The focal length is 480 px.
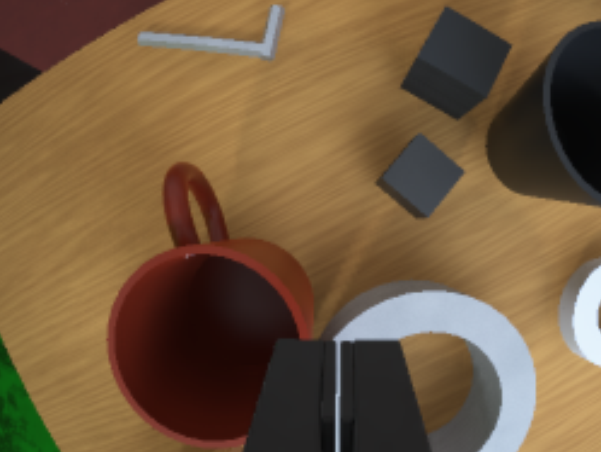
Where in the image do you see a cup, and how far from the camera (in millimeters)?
(597,124), 220 millimeters

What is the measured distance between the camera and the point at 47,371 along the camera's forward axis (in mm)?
267

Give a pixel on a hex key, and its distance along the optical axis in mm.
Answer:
[223, 44], 255 mm

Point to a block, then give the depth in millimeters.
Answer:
(457, 64), 207 millimeters

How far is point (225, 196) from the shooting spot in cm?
26.3

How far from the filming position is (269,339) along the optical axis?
10.14 inches

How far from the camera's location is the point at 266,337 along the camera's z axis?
0.845 ft

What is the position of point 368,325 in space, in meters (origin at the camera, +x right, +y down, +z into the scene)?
(0.030, 0.044, 0.212)

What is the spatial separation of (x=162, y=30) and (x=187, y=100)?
0.049 meters

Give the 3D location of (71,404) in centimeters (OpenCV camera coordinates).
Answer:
(-14.6, 11.1, 26.7)

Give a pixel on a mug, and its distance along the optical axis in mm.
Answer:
(208, 325), 259 mm

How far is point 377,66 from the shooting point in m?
0.260

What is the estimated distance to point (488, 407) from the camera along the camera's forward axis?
22.4cm

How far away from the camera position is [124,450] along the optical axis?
0.870 feet

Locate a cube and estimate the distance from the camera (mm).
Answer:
(421,177), 229 mm

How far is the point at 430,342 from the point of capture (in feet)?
0.846
